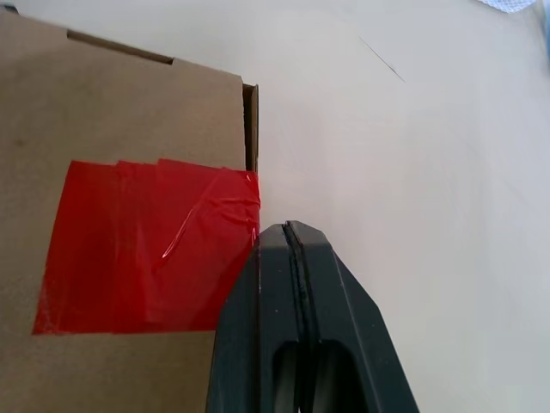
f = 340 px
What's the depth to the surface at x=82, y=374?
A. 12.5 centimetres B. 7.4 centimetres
B. 7.4 centimetres
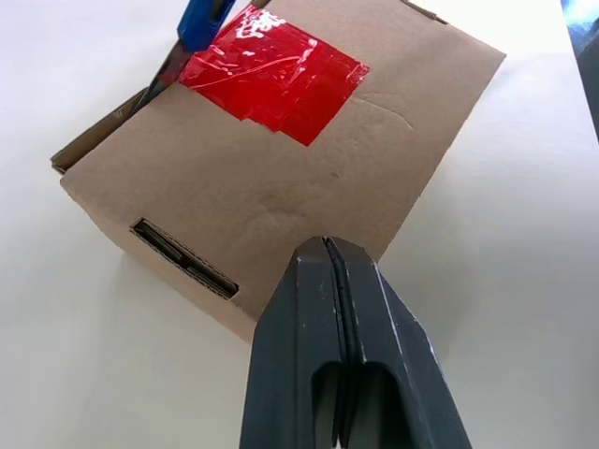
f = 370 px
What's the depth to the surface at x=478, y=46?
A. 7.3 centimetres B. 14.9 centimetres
B. 14.9 centimetres
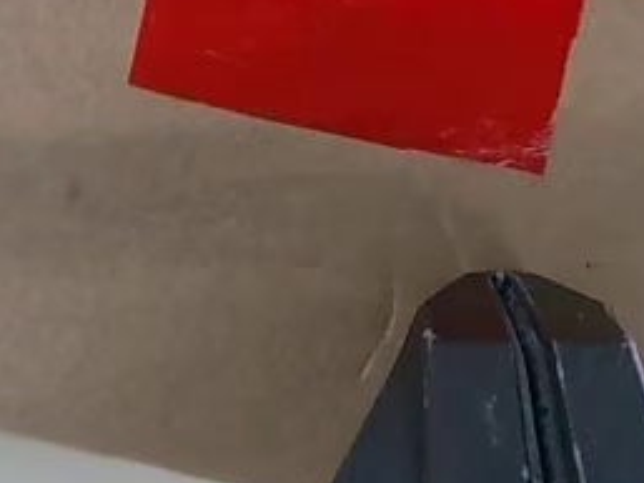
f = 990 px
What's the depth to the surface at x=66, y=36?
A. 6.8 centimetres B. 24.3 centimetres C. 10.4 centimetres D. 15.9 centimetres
C. 10.4 centimetres
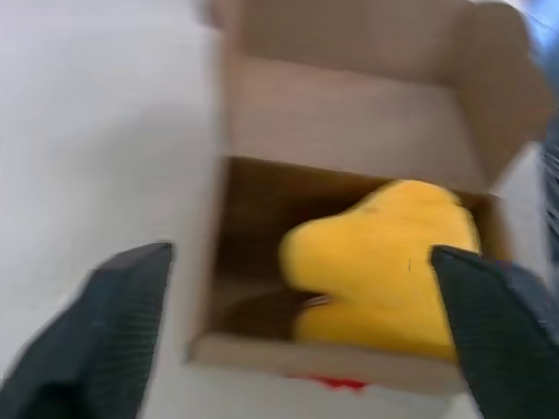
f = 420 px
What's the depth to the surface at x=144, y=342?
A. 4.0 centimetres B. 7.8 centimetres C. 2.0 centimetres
B. 7.8 centimetres
